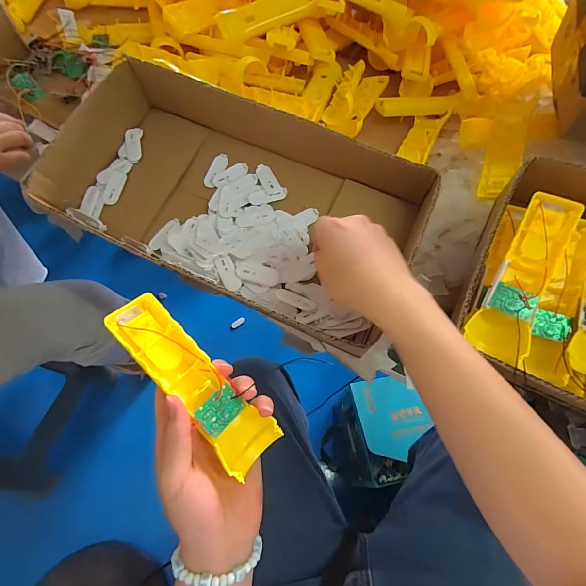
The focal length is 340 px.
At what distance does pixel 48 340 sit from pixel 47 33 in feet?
1.625

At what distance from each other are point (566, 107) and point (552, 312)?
28.5cm

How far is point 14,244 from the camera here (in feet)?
2.945

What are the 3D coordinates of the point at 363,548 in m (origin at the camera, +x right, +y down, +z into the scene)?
(0.092, 0.334, 0.449)

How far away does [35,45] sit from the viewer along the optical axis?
54.2 cm

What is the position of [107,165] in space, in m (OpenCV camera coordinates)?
(-0.253, -0.173, 0.468)

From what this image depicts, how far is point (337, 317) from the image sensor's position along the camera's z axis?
36.9 cm

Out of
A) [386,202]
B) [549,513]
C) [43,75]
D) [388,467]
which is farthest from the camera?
[388,467]

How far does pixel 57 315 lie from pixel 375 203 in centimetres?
57.2

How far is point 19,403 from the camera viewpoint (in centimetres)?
110.2

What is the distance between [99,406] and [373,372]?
0.910 m

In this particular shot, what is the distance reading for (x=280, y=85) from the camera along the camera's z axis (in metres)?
0.555

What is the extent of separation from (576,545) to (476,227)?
0.329m

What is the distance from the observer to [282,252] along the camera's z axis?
0.410m

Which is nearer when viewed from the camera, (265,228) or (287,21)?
(265,228)

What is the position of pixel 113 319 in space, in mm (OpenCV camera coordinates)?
(-142, 21, 271)

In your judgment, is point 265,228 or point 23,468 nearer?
point 265,228

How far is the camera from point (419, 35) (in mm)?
532

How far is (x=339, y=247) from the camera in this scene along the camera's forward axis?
0.286 m

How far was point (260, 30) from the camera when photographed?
0.529 m

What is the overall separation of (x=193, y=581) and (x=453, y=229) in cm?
44.5

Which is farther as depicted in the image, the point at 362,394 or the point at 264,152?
the point at 362,394

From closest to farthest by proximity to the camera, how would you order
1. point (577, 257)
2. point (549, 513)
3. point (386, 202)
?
point (549, 513), point (577, 257), point (386, 202)
